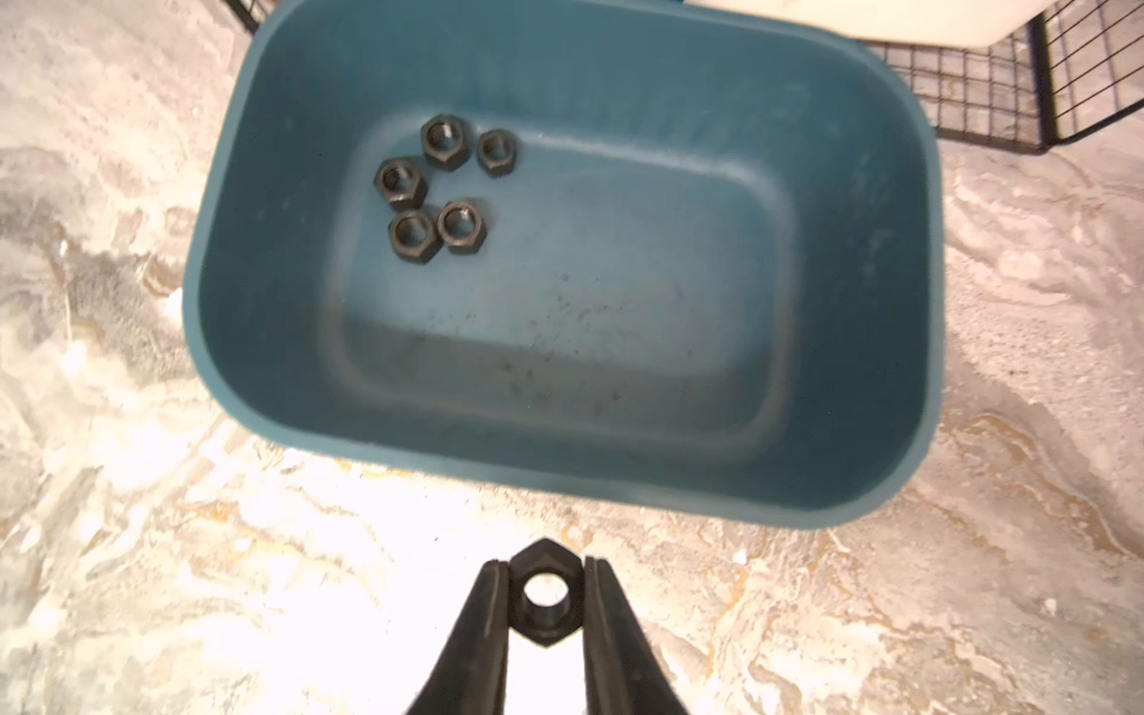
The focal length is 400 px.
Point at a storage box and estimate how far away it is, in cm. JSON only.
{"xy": [619, 309], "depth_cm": 19.7}
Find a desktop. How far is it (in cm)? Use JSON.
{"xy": [247, 557], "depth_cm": 17.8}
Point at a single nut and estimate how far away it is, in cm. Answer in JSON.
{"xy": [546, 619], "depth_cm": 9.4}
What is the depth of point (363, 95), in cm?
18.0
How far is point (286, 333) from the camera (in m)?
0.164
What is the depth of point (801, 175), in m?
0.191
